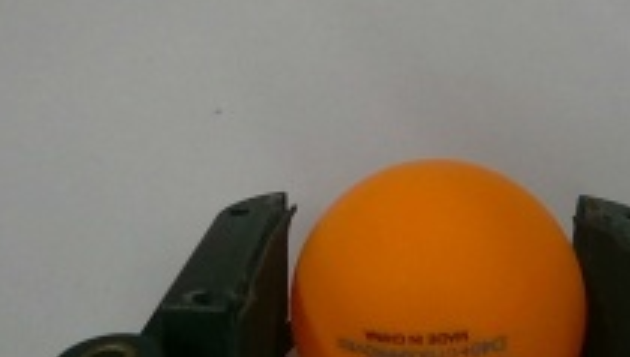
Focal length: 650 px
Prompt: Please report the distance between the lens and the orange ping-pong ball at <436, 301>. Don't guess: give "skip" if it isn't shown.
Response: 0.062 meters

